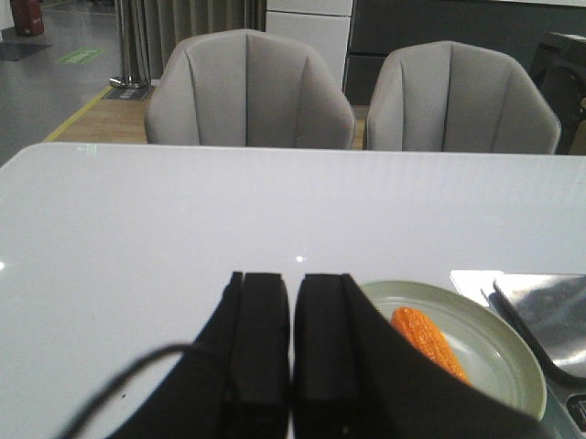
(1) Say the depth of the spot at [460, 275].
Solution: Roughly 552 mm.
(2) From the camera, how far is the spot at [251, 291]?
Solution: Roughly 103 mm.
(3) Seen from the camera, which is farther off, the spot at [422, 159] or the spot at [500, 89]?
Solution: The spot at [500, 89].
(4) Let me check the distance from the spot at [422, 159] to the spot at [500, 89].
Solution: Roughly 435 mm.
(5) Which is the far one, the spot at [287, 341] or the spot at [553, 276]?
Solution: The spot at [553, 276].
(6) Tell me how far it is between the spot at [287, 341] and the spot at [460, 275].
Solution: Roughly 511 mm.
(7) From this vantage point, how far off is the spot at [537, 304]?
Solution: Roughly 456 mm.
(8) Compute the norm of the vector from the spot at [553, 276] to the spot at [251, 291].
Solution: Roughly 500 mm.
